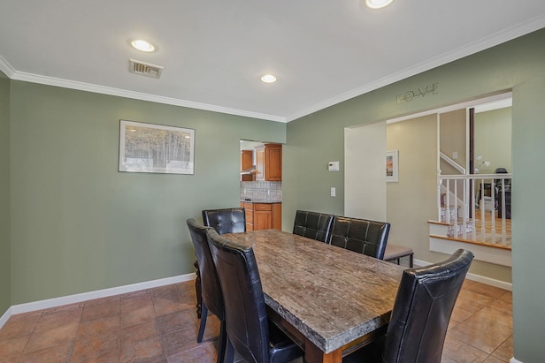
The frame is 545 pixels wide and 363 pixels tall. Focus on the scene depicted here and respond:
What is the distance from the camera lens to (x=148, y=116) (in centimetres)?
299

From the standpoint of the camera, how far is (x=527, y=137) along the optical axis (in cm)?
164

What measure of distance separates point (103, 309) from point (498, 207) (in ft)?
24.0

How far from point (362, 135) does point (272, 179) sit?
228cm

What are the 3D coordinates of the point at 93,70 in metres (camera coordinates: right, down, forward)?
(-1.68, -1.04, 2.31)

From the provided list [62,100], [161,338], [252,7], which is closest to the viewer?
[252,7]

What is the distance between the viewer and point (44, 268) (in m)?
2.49

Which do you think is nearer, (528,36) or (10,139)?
(528,36)

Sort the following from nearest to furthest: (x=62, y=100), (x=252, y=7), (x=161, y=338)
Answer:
(x=252, y=7) → (x=161, y=338) → (x=62, y=100)

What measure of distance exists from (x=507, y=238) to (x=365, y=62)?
3066 mm

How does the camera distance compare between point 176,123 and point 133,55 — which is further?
point 176,123

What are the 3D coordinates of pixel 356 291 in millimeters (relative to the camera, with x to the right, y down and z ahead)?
(406, 532, 1175)

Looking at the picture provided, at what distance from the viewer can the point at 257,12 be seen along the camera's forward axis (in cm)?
153

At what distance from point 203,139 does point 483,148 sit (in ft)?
25.6

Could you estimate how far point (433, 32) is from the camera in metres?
1.72

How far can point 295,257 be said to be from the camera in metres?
1.73

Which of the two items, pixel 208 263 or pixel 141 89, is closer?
pixel 208 263

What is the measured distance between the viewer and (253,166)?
20.2 ft

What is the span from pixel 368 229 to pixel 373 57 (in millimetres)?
1440

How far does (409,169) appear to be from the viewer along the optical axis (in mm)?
4013

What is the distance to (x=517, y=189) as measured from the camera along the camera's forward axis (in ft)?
5.54

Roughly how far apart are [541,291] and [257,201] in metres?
4.11

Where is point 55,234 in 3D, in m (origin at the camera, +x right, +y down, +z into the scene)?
(-2.25, 0.55, 2.54)
